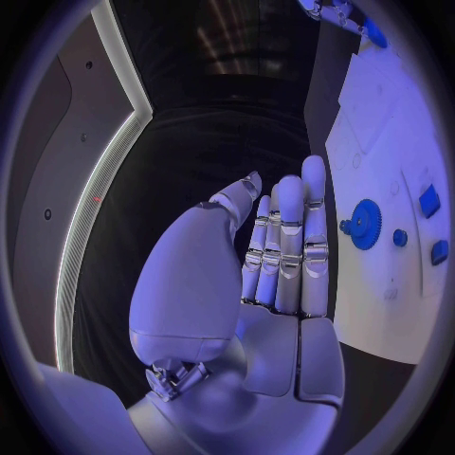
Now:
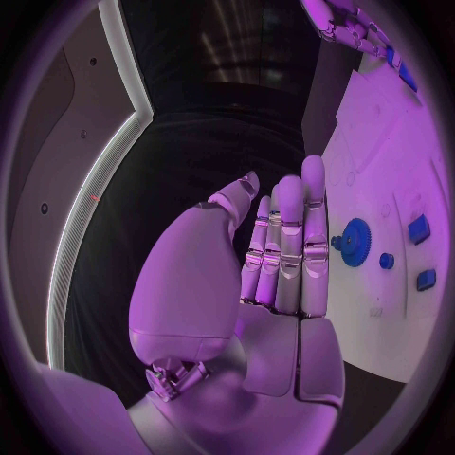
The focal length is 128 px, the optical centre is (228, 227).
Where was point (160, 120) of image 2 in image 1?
[160, 118]
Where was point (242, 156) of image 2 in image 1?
[244, 148]
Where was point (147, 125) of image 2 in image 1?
[147, 123]
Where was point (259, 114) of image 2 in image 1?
[259, 104]
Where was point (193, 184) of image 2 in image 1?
[196, 178]
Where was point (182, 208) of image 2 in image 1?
[184, 205]
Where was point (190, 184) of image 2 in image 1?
[192, 178]
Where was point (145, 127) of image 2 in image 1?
[145, 125]
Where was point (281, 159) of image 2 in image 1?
[283, 149]
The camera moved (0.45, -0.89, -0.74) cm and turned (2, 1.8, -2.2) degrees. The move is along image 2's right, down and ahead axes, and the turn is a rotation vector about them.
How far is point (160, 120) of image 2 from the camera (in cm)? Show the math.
Match in image 1: (160, 118)
Lens distortion: too large to triangulate
Estimated depth ~ 106.9 cm
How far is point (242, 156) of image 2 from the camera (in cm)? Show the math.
Match in image 1: (244, 148)
Lens distortion: too large to triangulate
Estimated depth ~ 78.6 cm
